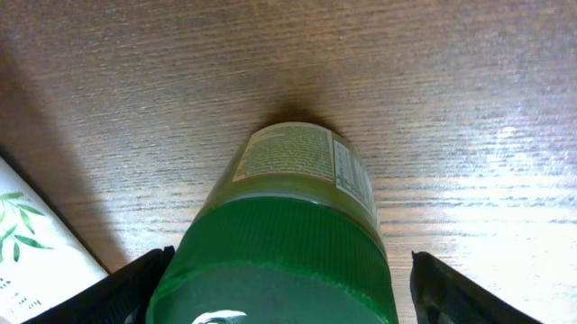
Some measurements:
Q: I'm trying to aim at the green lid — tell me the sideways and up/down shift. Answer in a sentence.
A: The horizontal and vertical correction to target the green lid is 2 mm left and 23 mm up.
